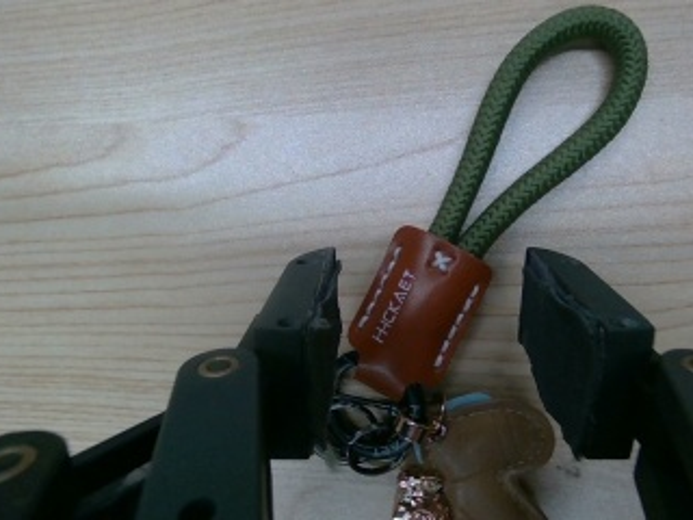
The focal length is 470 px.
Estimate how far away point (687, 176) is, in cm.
11.4
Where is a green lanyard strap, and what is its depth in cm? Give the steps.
Pixel: (596, 24)
Edge pixels: (489, 85), (573, 170)
Size in pixels = sqrt((573 - 489)**2 + (170 - 85)**2) = 120 px
Actual size ~ 2.8 cm
Distance from the camera = focal length * actual size / size in pixels = 470 * 2.8 / 120 = 11.0 cm
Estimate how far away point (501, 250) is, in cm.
11.8
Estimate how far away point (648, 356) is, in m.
0.069
